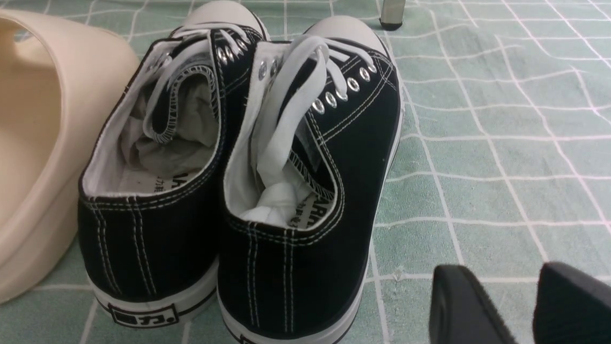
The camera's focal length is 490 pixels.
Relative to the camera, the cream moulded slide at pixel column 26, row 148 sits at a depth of 30 centimetres.
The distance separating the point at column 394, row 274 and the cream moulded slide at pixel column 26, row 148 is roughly 23 centimetres.
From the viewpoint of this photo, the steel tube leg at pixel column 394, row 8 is 47 centimetres away.
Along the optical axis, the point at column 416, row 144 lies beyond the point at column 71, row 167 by 11 centimetres.
